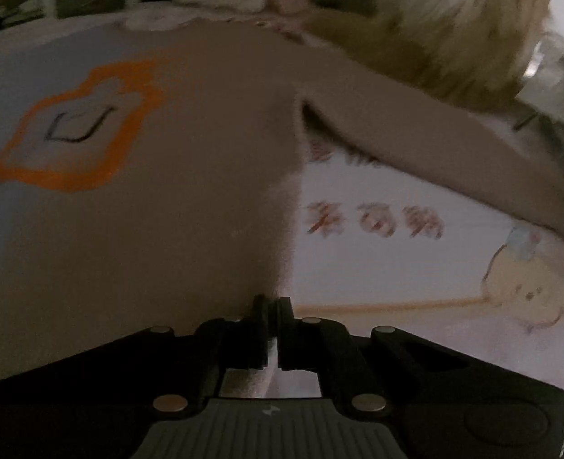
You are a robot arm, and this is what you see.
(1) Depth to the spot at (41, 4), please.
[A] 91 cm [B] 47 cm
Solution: [B] 47 cm
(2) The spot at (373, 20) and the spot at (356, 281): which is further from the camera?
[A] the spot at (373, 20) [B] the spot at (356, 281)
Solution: [A] the spot at (373, 20)
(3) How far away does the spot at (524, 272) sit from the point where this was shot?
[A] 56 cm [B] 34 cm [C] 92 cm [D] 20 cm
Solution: [D] 20 cm
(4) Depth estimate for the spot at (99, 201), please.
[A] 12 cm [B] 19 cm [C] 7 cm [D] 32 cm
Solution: [B] 19 cm
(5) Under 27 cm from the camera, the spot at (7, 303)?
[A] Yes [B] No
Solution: [A] Yes
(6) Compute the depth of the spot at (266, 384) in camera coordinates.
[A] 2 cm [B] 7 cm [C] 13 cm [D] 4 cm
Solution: [C] 13 cm
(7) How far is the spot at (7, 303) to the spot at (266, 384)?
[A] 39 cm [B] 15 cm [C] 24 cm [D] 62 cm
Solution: [B] 15 cm
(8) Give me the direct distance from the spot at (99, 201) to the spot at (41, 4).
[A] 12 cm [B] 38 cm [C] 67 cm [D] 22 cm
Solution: [C] 67 cm
